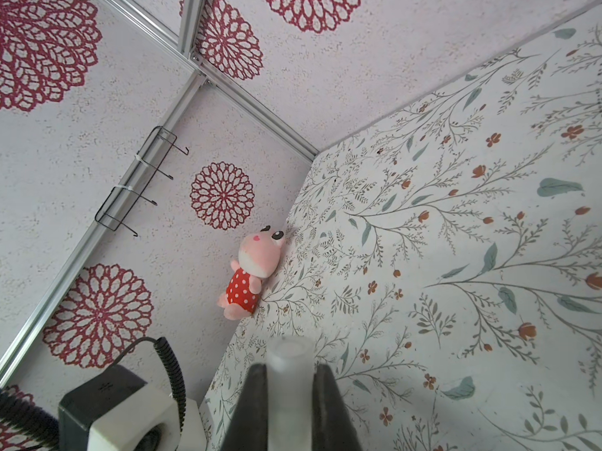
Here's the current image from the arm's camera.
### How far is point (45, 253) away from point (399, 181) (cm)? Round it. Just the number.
70

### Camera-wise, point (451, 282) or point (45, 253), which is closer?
point (451, 282)

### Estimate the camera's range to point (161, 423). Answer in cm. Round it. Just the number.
14

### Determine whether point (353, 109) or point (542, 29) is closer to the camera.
point (542, 29)

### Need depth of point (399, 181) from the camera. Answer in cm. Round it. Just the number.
44

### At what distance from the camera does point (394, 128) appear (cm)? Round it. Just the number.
52

